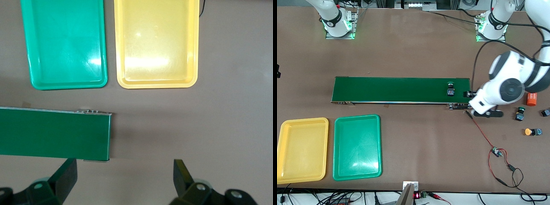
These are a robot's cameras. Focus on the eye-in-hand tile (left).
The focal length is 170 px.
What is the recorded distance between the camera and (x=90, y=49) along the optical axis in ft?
1.798

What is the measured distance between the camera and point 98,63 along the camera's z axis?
55.4 centimetres

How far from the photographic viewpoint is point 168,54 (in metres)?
0.554

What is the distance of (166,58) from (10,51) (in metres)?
0.524

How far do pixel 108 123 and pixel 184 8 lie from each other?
1.460 feet

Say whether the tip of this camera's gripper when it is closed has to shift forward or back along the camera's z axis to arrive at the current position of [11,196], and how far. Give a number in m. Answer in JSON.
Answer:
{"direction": "back", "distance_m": 0.062}

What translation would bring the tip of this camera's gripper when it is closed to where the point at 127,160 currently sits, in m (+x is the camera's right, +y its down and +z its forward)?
(-0.027, 0.151, 0.440)

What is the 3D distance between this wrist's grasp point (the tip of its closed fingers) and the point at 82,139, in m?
0.394

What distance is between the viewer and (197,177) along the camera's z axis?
2.025 feet

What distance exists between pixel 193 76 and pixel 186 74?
2.5 cm

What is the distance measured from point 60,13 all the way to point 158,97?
0.426 m

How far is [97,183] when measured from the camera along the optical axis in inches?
24.15

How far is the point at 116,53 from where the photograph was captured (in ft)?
1.728

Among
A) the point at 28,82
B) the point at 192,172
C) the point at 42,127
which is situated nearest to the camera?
the point at 42,127

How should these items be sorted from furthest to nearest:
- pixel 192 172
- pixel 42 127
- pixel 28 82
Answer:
pixel 192 172, pixel 28 82, pixel 42 127

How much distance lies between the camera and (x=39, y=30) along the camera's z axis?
53.8 centimetres

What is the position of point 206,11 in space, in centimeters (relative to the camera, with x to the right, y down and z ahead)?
(22.6, -30.1, 53.9)

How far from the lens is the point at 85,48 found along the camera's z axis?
0.548 meters

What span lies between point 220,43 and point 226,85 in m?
0.144

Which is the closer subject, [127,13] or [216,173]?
[127,13]

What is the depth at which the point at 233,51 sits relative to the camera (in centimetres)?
55.8

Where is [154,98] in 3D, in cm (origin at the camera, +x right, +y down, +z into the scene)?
(5.8, -1.5, 57.5)

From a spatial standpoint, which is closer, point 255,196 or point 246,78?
point 246,78

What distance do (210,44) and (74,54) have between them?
1.509 ft

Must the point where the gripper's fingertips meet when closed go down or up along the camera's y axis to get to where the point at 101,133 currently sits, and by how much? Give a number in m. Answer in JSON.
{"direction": "down", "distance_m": 0.036}

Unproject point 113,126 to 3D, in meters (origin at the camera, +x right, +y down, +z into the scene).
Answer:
(-0.086, 0.084, 0.585)

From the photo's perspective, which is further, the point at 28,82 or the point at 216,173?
the point at 216,173
